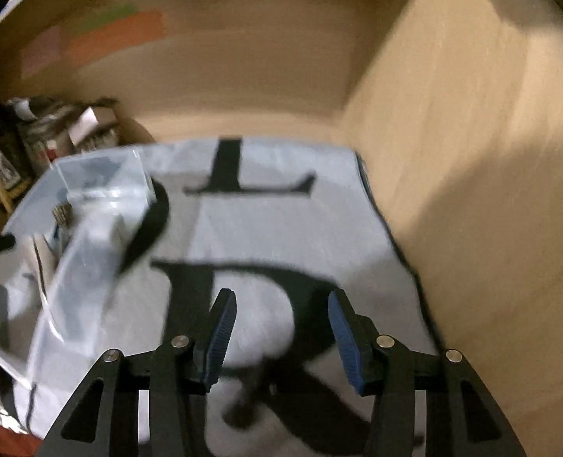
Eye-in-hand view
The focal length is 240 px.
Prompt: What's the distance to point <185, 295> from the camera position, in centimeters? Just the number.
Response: 19.3

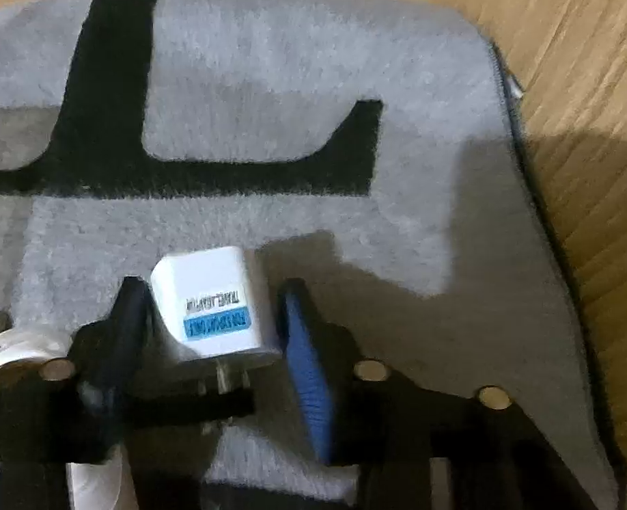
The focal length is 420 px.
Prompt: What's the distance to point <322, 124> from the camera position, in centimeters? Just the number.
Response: 17.6

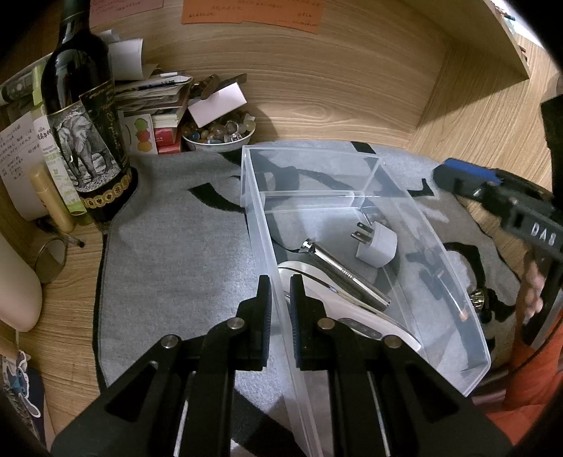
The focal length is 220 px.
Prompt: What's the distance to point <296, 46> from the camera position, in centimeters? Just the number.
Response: 24.8

